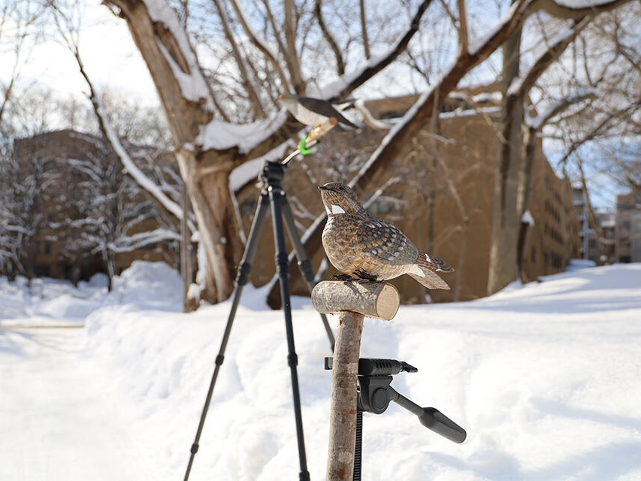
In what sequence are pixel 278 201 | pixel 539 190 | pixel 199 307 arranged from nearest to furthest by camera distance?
pixel 278 201, pixel 199 307, pixel 539 190

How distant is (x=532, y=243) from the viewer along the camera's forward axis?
77.7 ft

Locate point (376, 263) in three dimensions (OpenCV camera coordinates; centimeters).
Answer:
(15, 6, 126)

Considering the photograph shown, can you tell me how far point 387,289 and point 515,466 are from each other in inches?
36.0

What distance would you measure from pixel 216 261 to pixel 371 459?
560 centimetres

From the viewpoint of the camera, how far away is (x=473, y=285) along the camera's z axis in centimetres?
2035

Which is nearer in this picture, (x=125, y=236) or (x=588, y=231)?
(x=125, y=236)

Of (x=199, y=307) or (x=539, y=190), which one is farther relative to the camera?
(x=539, y=190)

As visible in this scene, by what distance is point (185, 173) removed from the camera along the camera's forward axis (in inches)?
276

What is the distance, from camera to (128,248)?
20485 mm

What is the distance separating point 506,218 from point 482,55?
122 inches

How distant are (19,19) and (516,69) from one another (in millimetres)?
9942

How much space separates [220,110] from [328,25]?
2532 mm

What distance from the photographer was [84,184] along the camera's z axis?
21.7 metres

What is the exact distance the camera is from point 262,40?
20.6ft

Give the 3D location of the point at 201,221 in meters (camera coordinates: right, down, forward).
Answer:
(-1.77, -0.29, 7.11)

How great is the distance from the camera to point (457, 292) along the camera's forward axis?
1150 centimetres

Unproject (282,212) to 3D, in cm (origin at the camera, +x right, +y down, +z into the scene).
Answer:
(-20, -15, 248)

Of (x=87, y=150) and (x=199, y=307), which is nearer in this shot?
(x=199, y=307)

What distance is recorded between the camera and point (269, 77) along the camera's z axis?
8.60 meters

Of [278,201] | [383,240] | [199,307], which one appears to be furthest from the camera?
[199,307]

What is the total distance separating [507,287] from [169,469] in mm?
6095

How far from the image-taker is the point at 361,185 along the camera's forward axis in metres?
6.97
